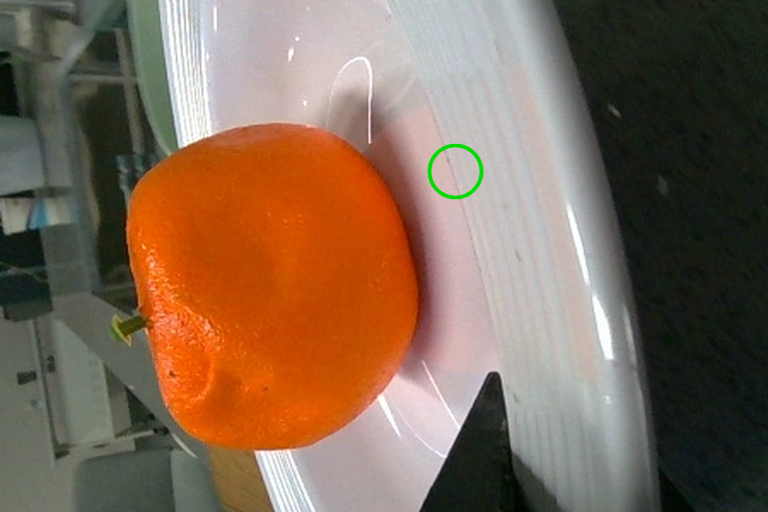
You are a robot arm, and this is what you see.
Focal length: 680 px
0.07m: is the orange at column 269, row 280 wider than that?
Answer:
no
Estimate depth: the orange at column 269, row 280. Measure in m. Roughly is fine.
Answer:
0.13
